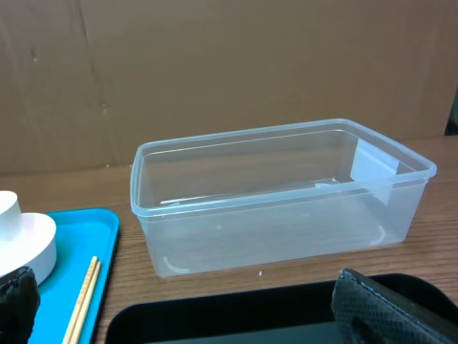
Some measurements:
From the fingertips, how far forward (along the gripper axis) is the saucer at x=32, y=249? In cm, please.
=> 21.3 centimetres
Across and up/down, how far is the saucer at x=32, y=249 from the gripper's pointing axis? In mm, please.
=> 177 millimetres left, then 160 millimetres down
